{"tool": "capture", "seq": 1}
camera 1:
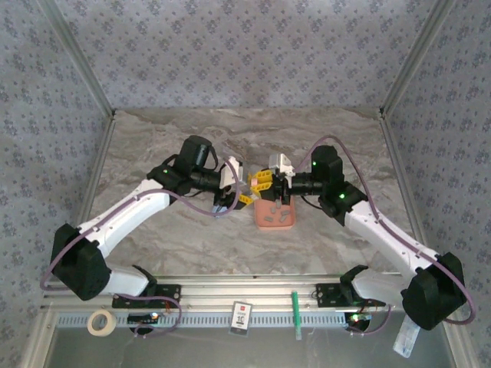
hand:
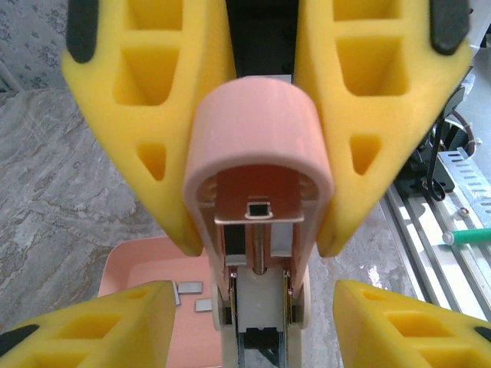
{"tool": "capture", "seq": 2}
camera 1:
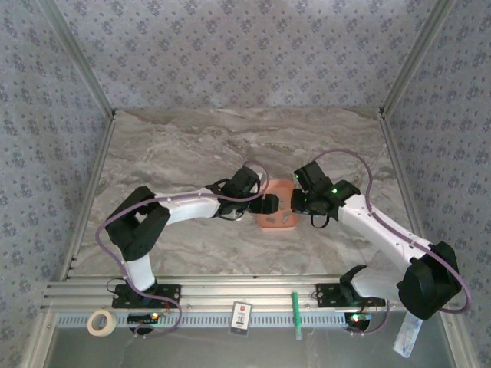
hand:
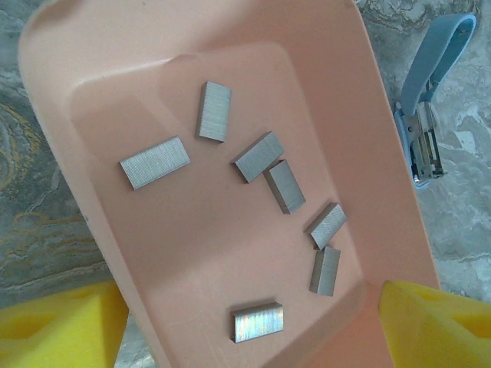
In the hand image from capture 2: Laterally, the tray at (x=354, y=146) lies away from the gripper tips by 0.053m to the right.
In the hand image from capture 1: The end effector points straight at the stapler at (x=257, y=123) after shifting 0.000m to the right and 0.062m up.
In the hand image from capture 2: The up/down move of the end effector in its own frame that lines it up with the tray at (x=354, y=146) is 0.022m up.
